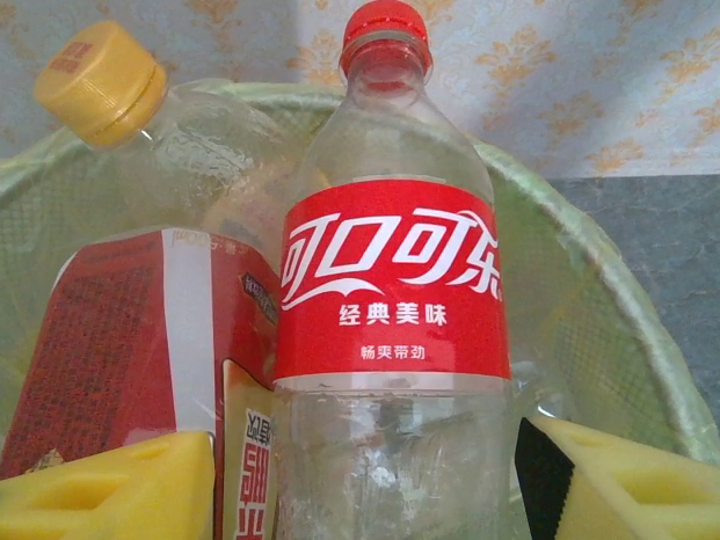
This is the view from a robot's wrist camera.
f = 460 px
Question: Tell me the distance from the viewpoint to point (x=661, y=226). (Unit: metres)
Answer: 0.471 metres

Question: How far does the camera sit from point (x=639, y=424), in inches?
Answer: 5.8 inches

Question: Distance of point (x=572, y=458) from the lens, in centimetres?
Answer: 7.1 centimetres

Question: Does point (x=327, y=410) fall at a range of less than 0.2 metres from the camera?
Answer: yes

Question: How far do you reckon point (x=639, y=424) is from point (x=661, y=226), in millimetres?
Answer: 404 millimetres

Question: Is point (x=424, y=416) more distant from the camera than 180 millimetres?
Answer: no

